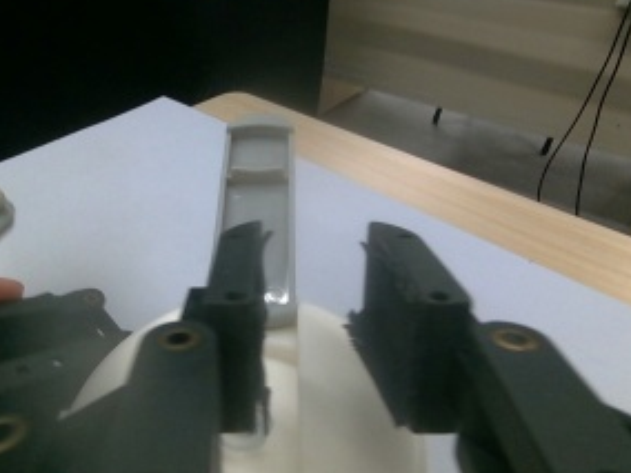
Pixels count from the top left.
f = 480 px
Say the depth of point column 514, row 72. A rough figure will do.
Roughly 130 centimetres from the viewpoint.
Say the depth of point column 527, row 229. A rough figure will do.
Roughly 38 centimetres from the viewpoint.
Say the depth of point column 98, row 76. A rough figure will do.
Roughly 75 centimetres from the viewpoint.
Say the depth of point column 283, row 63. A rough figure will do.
Roughly 116 centimetres from the viewpoint.
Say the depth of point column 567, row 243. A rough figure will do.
Roughly 37 centimetres from the viewpoint.
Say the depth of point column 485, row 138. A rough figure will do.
Roughly 189 centimetres from the viewpoint.
